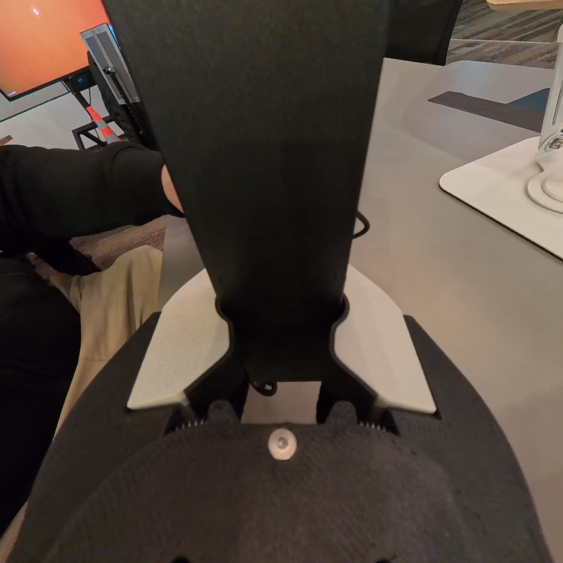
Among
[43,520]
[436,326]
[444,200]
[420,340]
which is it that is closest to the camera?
[43,520]

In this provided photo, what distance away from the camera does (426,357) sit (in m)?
0.073

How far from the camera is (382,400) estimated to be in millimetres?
62

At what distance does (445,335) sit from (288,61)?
225 mm

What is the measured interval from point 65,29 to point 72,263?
11.748 ft

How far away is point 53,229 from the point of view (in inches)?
12.86

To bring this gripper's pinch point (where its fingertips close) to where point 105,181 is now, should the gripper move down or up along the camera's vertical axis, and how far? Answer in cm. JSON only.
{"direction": "up", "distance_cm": 11.9}

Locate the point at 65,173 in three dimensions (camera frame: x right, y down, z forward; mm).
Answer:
(-274, -137, 299)

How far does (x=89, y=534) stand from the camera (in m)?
0.038

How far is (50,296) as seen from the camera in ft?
1.006

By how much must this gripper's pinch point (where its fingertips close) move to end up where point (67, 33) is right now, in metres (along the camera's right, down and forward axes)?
(-2.162, -2.485, 2.237)

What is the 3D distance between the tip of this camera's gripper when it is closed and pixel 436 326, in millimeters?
157

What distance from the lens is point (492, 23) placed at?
2.769 meters

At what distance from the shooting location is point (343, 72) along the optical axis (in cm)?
4.6

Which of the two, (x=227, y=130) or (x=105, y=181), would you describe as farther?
(x=105, y=181)

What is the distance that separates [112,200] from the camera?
315 mm

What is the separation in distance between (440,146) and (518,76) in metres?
0.267

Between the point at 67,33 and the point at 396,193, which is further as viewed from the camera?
the point at 67,33

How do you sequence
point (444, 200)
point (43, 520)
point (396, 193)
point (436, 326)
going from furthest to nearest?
1. point (396, 193)
2. point (444, 200)
3. point (436, 326)
4. point (43, 520)

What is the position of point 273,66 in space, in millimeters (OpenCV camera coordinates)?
(-1, -41, 45)

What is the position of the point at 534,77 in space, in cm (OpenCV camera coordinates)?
(45.5, -36.8, 42.6)

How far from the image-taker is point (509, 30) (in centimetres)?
249.1

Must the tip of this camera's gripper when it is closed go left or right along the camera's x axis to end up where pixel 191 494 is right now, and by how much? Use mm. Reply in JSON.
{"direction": "left", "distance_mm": 17}

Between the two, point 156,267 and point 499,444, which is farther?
point 156,267

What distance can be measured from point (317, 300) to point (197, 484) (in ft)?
0.198

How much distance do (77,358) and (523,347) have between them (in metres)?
0.443

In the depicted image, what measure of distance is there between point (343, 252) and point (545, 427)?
19.6 cm
